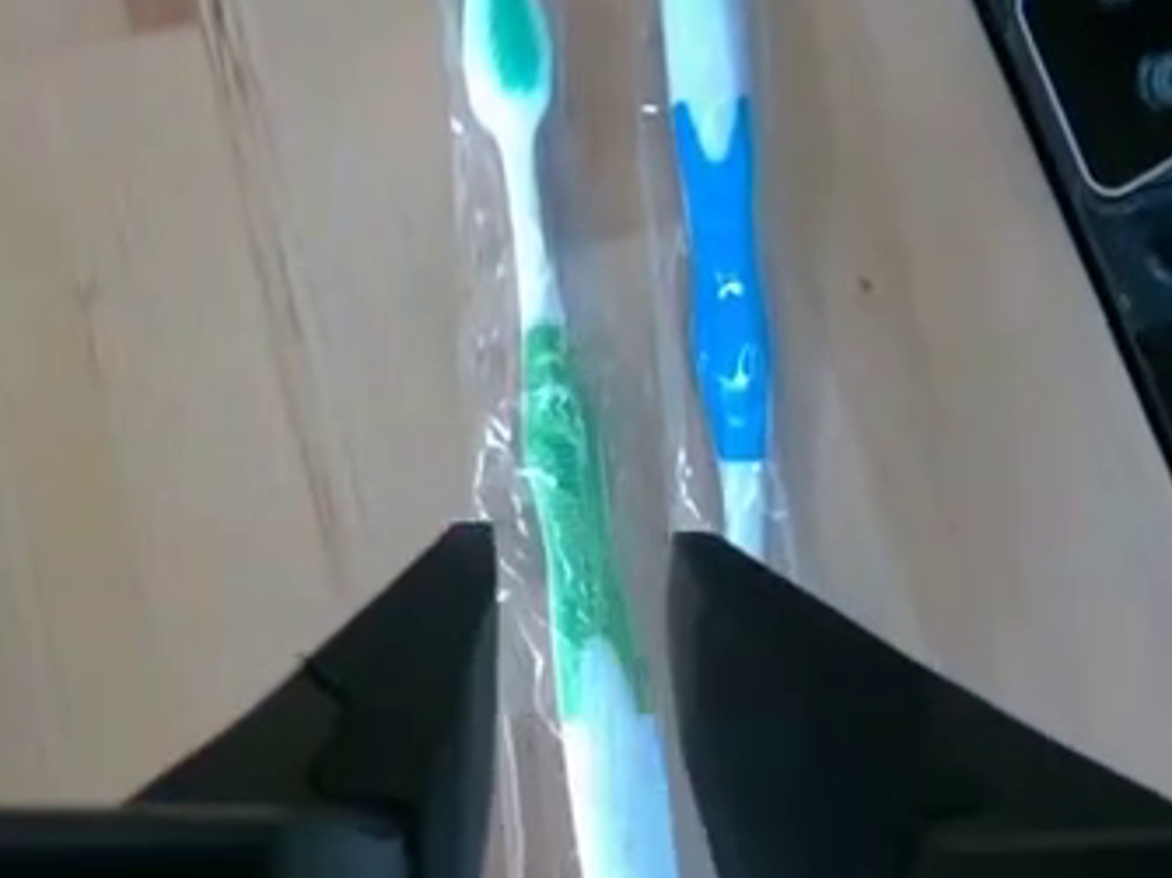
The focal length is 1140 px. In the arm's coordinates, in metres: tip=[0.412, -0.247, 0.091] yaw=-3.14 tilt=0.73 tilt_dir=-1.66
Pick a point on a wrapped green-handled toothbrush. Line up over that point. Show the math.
Wrapped green-handled toothbrush: pixel (547, 428)
Where the gripper would land: (511, 689)
Offset right in the image ≈ 0.006 m
Offset up in the image ≈ 0.039 m
Image right, in the arm's axes = (cos(yaw), sin(yaw)) = (cos(-3.14), sin(-3.14)) = (-1.000, -0.002)
Image up, in the arm's axes = (-sin(yaw), cos(yaw)) = (0.002, -1.000)
Move = offset right × image right + offset up × image up = 0.006 × (-1.000, -0.002) + 0.039 × (0.002, -1.000) = (-0.006, -0.039) m
Target = tip + move = (0.412, -0.247) + (-0.006, -0.039) = (0.406, -0.286) m
Length of the move = √((-0.006)² + (-0.039)²) = 0.039 m
Lined up already (within 0.02 m)? 0.039 ≥ 0.02, so no
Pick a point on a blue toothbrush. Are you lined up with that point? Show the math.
Blue toothbrush: pixel (711, 218)
Where the gripper would land: (511, 689)
Offset right in the image ≈ 0.032 m
Offset up in the image ≈ 0.073 m
Image right, in the arm's axes = (cos(yaw), sin(yaw)) = (cos(-3.14), sin(-3.14)) = (-1.000, -0.002)
Image up, in the arm's axes = (-sin(yaw), cos(yaw)) = (0.002, -1.000)
Move = offset right × image right + offset up × image up = 0.032 × (-1.000, -0.002) + 0.073 × (0.002, -1.000) = (-0.032, -0.073) m
Target = tip + move = (0.412, -0.247) + (-0.032, -0.073) = (0.380, -0.320) m
Length of the move = √((-0.032)² + (-0.073)²) = 0.080 m
Lined up (within 0.02 m)? 0.080 ≥ 0.02, so no
